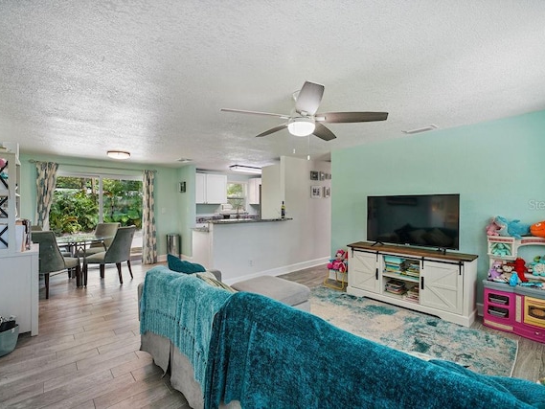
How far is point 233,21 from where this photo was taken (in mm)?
1465

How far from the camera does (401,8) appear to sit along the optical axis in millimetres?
1345

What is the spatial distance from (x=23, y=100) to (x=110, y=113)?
692mm

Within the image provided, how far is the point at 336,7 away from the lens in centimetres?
134

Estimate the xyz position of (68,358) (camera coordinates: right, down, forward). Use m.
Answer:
(-1.83, 1.38, 2.46)

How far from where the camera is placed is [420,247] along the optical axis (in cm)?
376

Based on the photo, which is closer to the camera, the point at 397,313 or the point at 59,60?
the point at 59,60

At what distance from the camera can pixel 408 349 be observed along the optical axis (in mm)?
2520

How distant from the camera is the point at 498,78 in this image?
6.81 feet

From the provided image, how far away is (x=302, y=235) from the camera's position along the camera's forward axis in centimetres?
581

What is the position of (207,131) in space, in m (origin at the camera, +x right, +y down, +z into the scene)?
(-0.88, -0.98, 3.66)

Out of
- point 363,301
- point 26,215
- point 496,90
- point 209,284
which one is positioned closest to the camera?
point 209,284

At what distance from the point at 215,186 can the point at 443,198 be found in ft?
18.2

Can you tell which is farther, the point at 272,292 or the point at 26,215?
the point at 26,215

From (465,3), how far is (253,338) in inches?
74.9

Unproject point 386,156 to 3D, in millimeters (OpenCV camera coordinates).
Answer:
(1807, -756, 4216)

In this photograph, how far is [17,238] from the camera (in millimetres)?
2979

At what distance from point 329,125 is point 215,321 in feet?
9.12

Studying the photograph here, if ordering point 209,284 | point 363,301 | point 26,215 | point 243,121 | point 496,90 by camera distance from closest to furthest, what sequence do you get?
1. point 209,284
2. point 496,90
3. point 243,121
4. point 363,301
5. point 26,215

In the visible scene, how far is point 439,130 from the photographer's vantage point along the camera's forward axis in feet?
11.8

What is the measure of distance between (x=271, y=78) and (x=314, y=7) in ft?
2.59

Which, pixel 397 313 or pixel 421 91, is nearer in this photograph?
pixel 421 91

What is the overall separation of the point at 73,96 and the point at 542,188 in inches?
189
